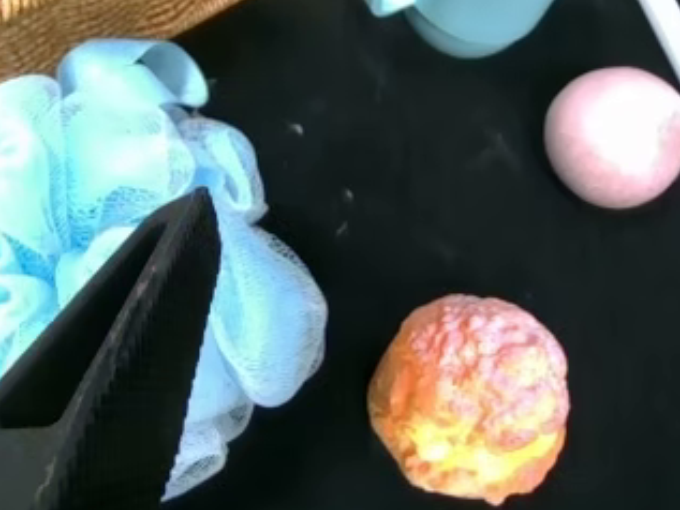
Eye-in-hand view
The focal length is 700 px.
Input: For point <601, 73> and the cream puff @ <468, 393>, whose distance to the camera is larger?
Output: point <601, 73>
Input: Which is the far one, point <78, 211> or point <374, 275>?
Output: point <374, 275>
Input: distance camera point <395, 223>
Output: about 11.9in
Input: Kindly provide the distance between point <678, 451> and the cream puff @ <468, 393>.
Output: about 5.0in
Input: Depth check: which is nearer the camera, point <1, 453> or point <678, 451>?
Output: point <1, 453>
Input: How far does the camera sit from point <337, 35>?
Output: about 12.9in
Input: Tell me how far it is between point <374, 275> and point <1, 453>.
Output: about 8.8in
